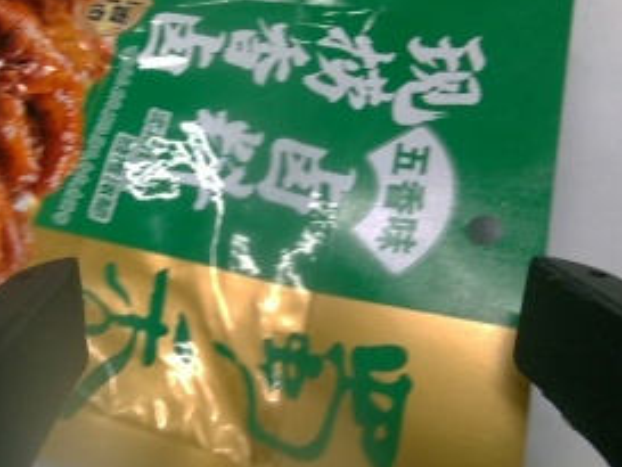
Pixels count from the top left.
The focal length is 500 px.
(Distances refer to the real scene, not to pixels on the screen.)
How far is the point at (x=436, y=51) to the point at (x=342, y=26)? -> 0.029 meters.
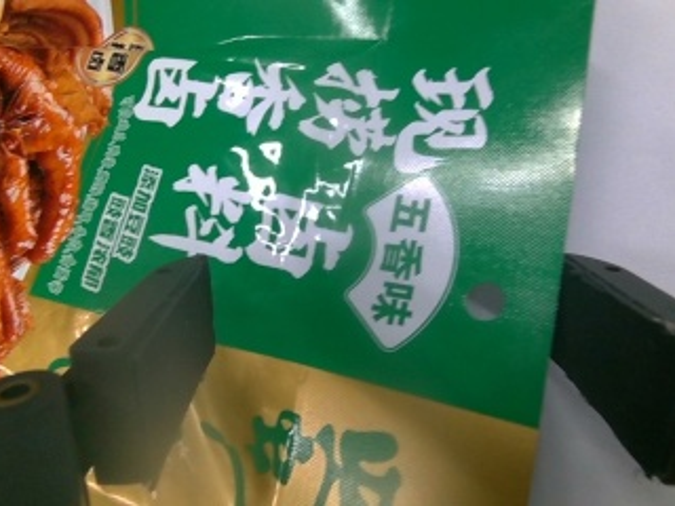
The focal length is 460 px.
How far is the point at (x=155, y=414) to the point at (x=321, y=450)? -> 0.046 meters.
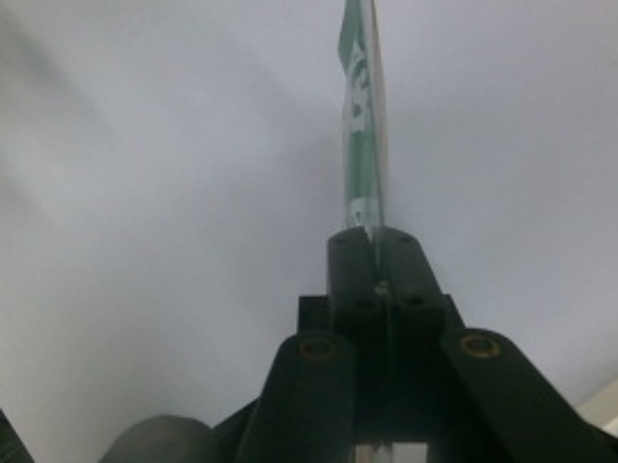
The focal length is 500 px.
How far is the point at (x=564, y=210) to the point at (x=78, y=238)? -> 0.302 meters.
